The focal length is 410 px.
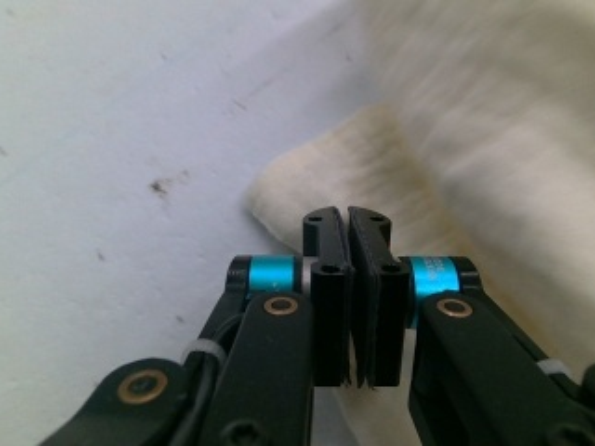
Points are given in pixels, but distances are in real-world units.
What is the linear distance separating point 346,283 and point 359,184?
0.048m

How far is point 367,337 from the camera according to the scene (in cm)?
7.9

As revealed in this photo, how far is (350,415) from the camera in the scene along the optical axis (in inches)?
4.04

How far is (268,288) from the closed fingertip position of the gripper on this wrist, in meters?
0.036

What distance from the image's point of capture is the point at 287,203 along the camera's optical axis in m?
0.112

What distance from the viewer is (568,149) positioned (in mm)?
116

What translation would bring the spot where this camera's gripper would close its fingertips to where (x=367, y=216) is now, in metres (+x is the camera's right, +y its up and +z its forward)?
(0.005, 0.009, -0.017)

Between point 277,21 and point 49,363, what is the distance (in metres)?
0.146

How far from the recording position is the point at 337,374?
0.258ft

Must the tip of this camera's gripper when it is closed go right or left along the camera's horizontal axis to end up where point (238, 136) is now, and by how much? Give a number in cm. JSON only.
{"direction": "left", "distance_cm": 3.2}

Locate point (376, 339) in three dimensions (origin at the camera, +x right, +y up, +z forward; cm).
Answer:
(1.5, -2.2, 7.7)

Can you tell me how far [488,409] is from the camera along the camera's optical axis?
0.049 m

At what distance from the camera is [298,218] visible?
0.357ft

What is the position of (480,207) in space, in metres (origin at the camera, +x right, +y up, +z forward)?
(0.047, 0.004, 0.103)

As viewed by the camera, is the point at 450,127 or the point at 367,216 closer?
the point at 367,216

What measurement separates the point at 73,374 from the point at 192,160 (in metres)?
0.072

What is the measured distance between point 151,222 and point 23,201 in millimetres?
43

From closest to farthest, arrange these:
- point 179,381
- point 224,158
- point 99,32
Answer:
point 179,381
point 224,158
point 99,32

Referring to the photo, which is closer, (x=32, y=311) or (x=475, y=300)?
(x=475, y=300)

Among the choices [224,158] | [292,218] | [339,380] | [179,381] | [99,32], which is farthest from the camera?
[99,32]

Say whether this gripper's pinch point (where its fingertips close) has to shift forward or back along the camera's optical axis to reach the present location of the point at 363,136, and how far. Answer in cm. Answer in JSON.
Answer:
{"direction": "forward", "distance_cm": 2.4}

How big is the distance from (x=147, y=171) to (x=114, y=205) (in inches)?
0.60

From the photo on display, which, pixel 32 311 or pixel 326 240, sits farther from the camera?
pixel 32 311

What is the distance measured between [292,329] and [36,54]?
0.162 m

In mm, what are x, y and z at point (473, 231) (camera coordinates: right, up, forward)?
(46, -2, 104)

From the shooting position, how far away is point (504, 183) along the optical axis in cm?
10.5

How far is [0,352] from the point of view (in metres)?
0.110
